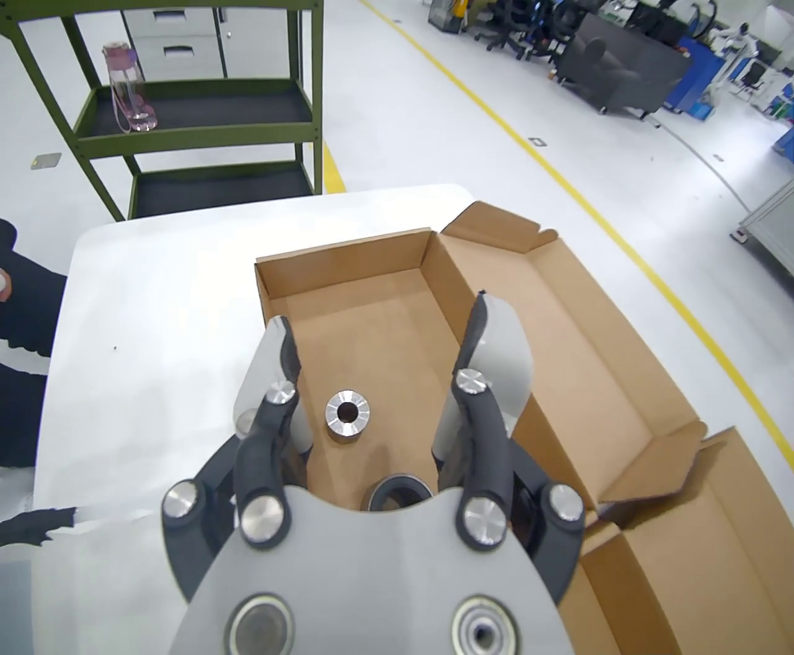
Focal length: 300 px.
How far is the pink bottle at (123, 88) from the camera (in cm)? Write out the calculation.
Actual span ≈ 8.2 cm
Edge pixels: (111, 93), (141, 83)
Apparent span = sqrt((141 - 111)^2 + (93 - 83)^2) = 32 px
Distance = focal length * actual span / apparent span = 300 * 8.2 / 32 = 76.9 cm
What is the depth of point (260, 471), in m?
0.066
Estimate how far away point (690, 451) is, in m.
0.255
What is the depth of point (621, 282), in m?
1.308
